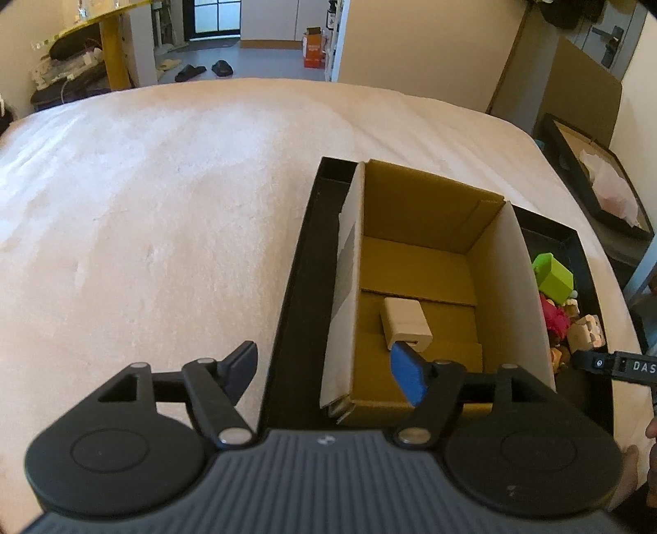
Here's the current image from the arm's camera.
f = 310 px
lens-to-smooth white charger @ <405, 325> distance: 24.6 cm
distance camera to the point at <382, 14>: 108.4 cm
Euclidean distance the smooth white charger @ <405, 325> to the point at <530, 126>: 93.1 cm
